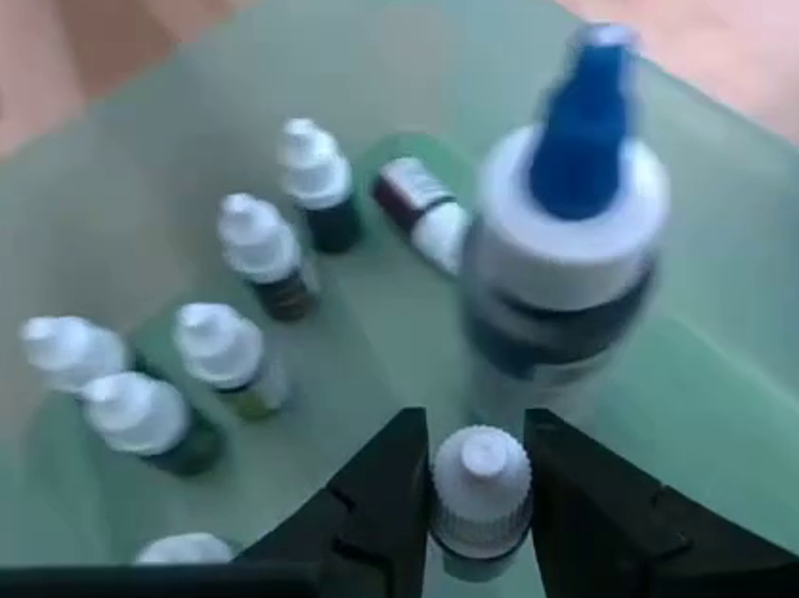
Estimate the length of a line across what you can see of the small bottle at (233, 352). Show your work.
Real size ≈ 1.7 cm
Edges: (209, 382), (256, 327)
Size in the image = sqrt((256 - 209)^2 + (382 - 327)^2) = 72 px
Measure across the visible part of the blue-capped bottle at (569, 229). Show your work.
Real size ≈ 2.6 cm
Edges: (481, 212), (655, 247)
Size in the image = sqrt((655 - 481)^2 + (247 - 212)^2) = 177 px
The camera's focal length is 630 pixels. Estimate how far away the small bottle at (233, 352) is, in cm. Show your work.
Depth = focal length * real size / size in the image = 630 * 1.7 / 72 = 14.9 cm
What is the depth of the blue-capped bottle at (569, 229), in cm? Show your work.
Depth = focal length * real size / size in the image = 630 * 2.6 / 177 = 9.3 cm
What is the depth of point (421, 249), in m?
0.188
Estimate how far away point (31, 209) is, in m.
0.220
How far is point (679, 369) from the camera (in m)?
0.177
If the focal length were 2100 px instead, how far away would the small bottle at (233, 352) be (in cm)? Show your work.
Depth = focal length * real size / size in the image = 2100 * 1.7 / 72 = 49.6 cm
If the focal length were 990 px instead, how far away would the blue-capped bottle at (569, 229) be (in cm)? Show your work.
Depth = focal length * real size / size in the image = 990 * 2.6 / 177 = 14.5 cm
